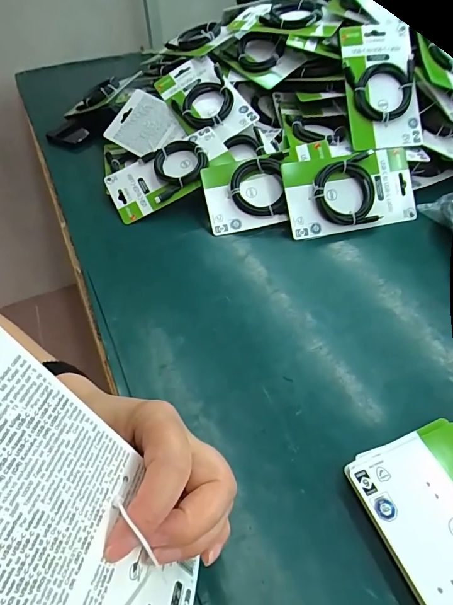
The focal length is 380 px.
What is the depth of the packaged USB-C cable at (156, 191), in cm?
54.8
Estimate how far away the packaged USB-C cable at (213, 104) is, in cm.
59.6
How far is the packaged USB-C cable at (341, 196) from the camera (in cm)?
50.7
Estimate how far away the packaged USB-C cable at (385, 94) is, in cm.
54.2
